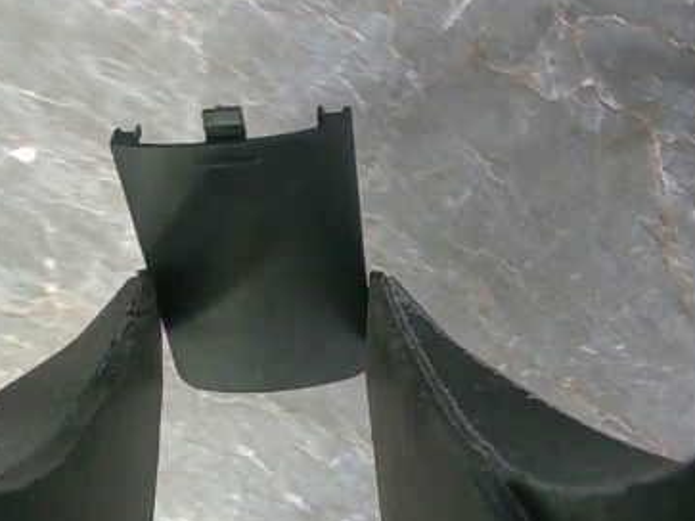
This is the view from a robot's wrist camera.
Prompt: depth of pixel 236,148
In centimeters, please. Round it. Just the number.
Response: 12

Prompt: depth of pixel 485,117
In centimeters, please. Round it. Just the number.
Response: 20

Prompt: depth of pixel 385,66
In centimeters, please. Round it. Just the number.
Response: 20

